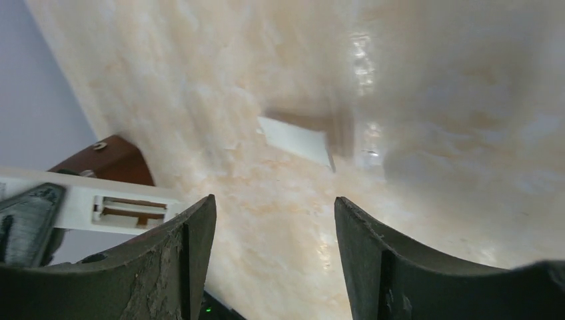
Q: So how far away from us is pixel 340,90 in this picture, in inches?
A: Its depth is about 5.8in.
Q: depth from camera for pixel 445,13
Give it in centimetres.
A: Pixel 445,13 sits about 10.4cm away.
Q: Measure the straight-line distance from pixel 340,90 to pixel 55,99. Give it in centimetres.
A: It's about 62.3cm.
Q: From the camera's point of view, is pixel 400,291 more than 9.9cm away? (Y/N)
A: N
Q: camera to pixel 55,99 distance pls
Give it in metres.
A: The camera is 0.550m from pixel 55,99.
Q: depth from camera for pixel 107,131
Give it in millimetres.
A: 491mm or so.
